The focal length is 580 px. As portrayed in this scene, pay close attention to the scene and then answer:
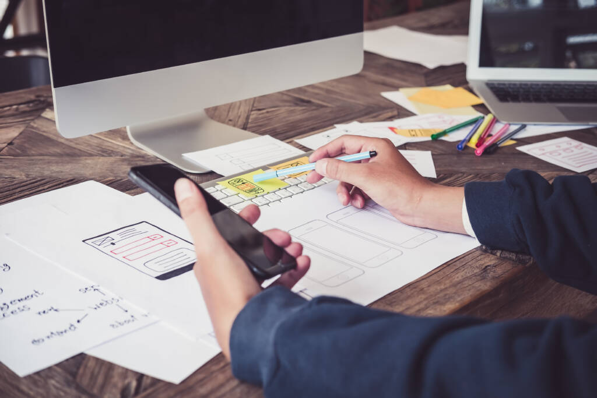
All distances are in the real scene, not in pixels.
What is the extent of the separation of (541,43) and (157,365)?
117 cm

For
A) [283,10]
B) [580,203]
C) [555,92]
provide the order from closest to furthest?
[580,203] < [283,10] < [555,92]

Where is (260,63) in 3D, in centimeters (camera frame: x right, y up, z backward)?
(-7, 24, -100)

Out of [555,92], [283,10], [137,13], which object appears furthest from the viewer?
[555,92]

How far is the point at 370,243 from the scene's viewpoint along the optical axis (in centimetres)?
69

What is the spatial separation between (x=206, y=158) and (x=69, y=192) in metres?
0.21

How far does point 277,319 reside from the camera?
47cm

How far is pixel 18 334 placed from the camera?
0.53 meters

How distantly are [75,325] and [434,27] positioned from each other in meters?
1.63

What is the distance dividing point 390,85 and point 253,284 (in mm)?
958

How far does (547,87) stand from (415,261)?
0.79 m

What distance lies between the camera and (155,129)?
1.01 metres

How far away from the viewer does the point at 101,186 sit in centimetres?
84

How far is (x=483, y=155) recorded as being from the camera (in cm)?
100

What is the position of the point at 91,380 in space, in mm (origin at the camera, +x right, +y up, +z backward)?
(-172, -151, -479)

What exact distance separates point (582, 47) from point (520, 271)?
2.82 ft

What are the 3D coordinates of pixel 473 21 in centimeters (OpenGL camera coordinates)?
(40, 41, -132)

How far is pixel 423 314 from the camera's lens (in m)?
0.57

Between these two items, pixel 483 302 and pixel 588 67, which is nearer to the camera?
pixel 483 302

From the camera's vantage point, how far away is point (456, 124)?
1130mm

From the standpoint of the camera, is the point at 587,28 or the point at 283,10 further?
the point at 587,28

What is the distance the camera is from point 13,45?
2172mm

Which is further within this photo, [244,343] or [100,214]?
[100,214]
